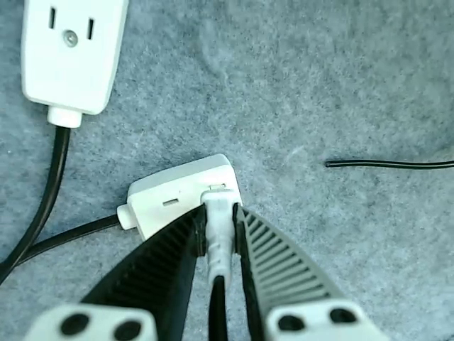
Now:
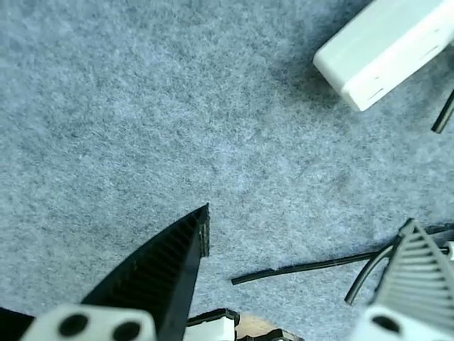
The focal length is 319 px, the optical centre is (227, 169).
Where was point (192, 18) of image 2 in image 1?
out of view
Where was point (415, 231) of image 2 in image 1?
on the gripper
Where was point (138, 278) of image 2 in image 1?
on the gripper
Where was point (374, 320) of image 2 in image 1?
on the gripper
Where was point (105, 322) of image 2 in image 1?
on the gripper
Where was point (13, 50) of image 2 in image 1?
out of view
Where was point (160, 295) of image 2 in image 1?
on the gripper
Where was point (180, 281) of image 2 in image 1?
on the gripper
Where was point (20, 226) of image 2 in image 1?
out of view
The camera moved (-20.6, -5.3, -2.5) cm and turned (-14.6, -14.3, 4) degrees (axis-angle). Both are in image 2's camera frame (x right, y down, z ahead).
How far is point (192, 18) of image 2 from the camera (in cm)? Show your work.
Match in image 1: out of view, so can't triangulate
Estimated depth: about 12.1 cm
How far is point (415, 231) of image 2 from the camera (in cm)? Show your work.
Match in image 1: it moves with the camera, so can't triangulate
Estimated depth: about 10.1 cm
